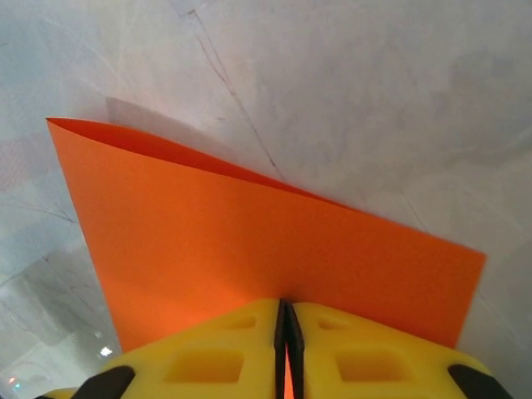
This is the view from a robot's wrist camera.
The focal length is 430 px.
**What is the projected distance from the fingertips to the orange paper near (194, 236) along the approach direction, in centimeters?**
Roughly 1.1 cm ahead of the tips.

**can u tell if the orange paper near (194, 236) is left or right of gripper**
That's left.

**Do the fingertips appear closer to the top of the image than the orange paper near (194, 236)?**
No.

